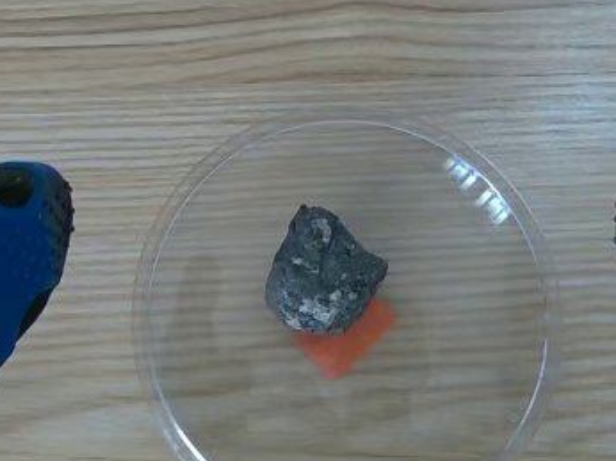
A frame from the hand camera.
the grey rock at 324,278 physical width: 2.2 cm.
